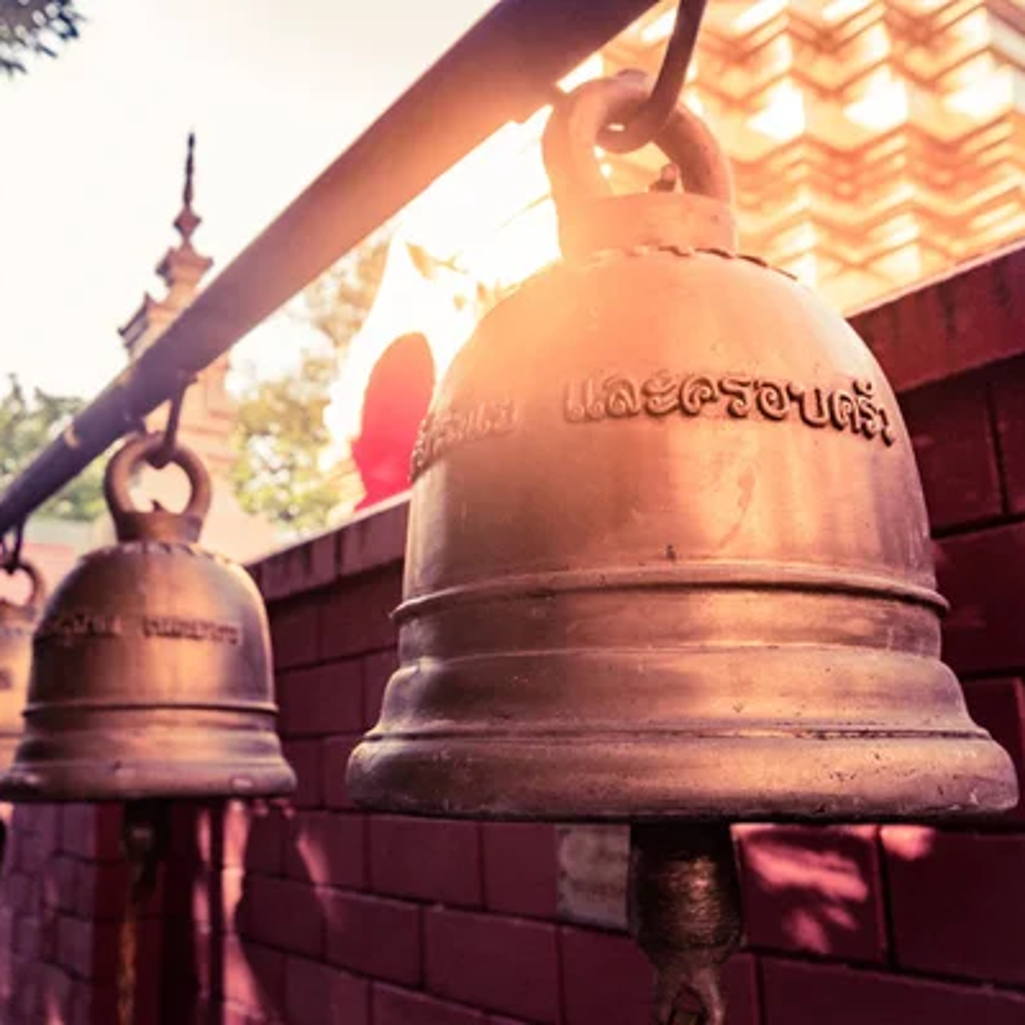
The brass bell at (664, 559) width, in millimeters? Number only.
212
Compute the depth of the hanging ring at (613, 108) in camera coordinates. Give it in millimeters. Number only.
668
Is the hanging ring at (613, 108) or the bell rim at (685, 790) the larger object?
bell rim
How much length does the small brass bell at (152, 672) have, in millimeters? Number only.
333
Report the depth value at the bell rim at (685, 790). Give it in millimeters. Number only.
548
